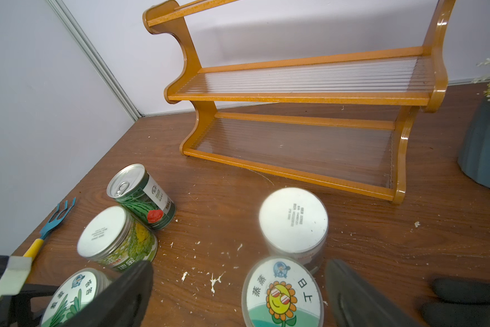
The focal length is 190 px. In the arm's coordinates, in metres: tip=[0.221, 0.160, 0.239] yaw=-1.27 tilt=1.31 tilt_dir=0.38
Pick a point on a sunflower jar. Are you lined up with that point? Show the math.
Sunflower jar: at (282, 294)
Spot straight below the gripper: below the picture
Error right in the picture ~ 0.015 m
Error up in the picture ~ 0.026 m
Picture right, in the arm's axes = (cos(yaw), sin(yaw)) = (cos(-1.27), sin(-1.27)) = (0.296, -0.955)
Picture up, in the arm's axes = (-sin(yaw), cos(yaw)) = (0.955, 0.296)
Move = error right * picture right + error up * picture up = 0.015 * (0.296, -0.955) + 0.026 * (0.955, 0.296) = (0.029, -0.007) m
New position = tip + move = (0.221, 0.160) + (0.029, -0.007) = (0.250, 0.153) m
Length of the move = sqrt(0.029**2 + (-0.007)**2) = 0.030 m
Lined up (within 0.02 m)? 0.030 >= 0.02, so no
